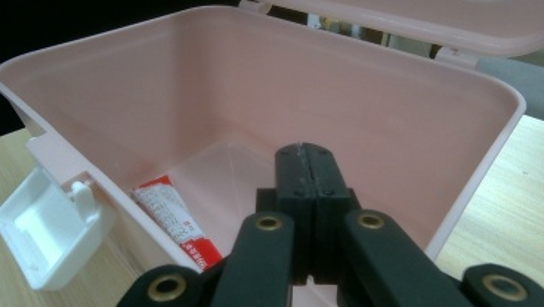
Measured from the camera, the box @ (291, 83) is 23.6 centimetres away.
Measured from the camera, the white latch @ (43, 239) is 10.7 centimetres away.
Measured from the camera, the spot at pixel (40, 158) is 10.5 centimetres away.
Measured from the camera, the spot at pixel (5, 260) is 22.0 centimetres away.
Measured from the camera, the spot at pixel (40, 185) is 11.9 centimetres away.
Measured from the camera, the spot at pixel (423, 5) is 17.3 centimetres away.
